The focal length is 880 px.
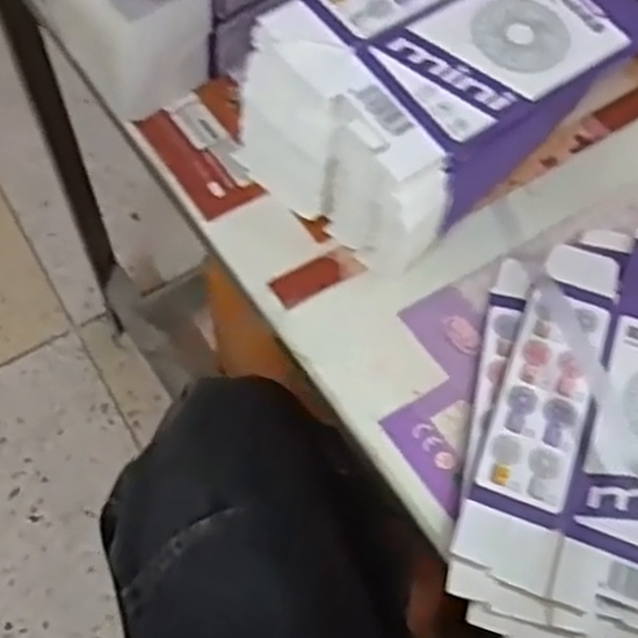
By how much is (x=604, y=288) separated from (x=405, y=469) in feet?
0.496

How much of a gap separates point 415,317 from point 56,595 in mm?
789

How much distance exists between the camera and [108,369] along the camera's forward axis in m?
1.228

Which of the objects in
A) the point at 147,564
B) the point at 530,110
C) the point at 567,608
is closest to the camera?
the point at 567,608

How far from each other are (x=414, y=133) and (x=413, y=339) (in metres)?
0.107

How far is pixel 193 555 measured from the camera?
482mm

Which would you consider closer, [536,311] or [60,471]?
[536,311]

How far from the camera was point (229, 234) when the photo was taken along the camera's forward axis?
1.631 ft

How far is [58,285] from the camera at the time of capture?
4.295 ft

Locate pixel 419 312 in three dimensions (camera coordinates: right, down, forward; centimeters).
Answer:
(5.3, -0.3, 47.4)

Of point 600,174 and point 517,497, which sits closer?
point 517,497

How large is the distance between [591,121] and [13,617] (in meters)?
0.891

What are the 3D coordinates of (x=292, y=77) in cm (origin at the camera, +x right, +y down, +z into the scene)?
(-1.4, -12.3, 44.4)

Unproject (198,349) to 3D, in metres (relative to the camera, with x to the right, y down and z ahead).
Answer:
(-0.167, 0.042, 1.206)

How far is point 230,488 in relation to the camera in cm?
48.6

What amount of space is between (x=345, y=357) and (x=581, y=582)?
0.154 meters

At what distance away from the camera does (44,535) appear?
1.113m

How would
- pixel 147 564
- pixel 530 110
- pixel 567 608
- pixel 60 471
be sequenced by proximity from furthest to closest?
pixel 60 471
pixel 147 564
pixel 530 110
pixel 567 608

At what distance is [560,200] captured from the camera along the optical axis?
51.5cm

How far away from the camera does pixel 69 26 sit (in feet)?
1.749

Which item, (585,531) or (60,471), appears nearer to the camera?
(585,531)

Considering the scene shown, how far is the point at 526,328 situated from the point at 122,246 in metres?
0.990

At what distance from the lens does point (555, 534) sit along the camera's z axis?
40.1 cm
